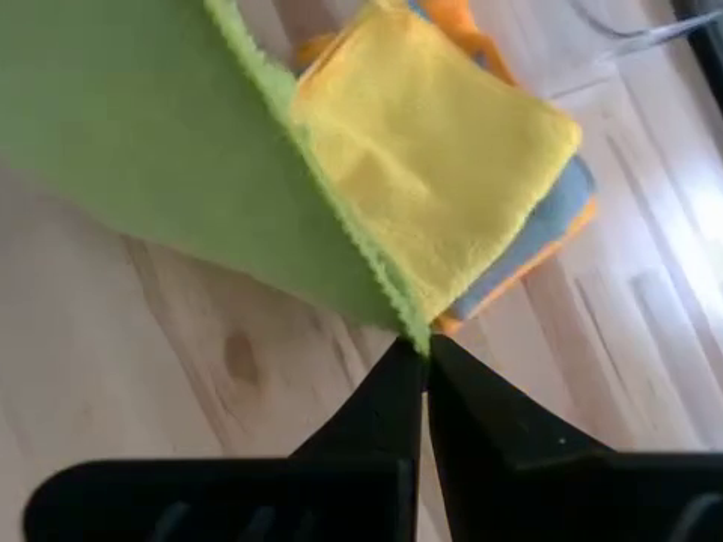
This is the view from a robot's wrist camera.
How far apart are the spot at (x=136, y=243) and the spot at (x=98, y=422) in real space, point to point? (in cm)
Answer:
9.7 centimeters
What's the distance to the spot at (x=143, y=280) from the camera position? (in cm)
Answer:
27.6 centimeters
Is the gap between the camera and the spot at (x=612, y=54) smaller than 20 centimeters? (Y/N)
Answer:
N
